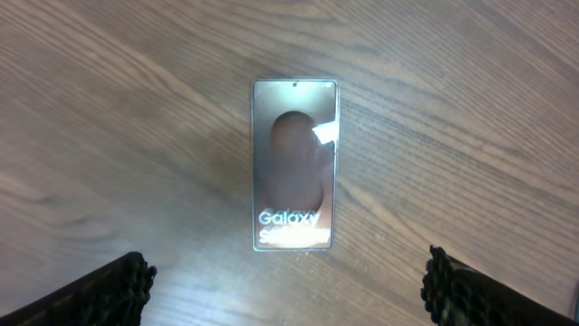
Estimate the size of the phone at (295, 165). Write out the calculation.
True size ≈ 16.5 cm
Endpoints: (295, 78), (295, 249)
Apparent size = 249 - 78 = 171 px
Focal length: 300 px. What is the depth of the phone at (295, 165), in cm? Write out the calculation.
Distance = focal length × true size / apparent size = 300 × 16.5 / 171 = 28.9 cm
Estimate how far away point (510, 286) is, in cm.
31.9
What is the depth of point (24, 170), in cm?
27.6
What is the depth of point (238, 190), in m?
0.29
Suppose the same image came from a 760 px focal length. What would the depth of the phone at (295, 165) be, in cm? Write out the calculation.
Distance = focal length × true size / apparent size = 760 × 16.5 / 171 = 73.3 cm
